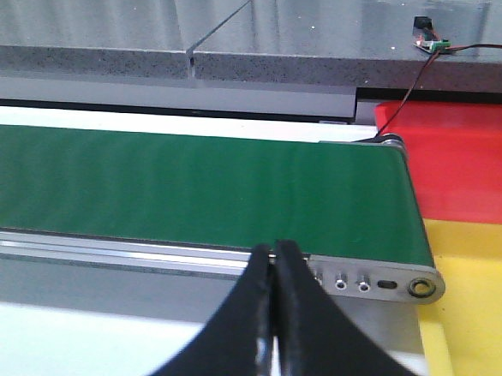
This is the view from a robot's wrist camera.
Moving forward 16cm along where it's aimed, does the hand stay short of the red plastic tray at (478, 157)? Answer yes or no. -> Yes.
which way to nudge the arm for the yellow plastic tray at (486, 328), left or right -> Right.
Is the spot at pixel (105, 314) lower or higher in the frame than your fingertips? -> Lower.
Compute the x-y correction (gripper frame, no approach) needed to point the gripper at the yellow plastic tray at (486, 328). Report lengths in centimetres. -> 14.3cm to the right, 14.0cm down.
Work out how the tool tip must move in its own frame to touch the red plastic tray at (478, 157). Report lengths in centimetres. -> 23.4cm to the right, 9.8cm down, 36.6cm forward.
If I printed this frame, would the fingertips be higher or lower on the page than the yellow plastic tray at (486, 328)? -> Higher.
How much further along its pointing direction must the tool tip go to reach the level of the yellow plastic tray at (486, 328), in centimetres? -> 13.7cm.
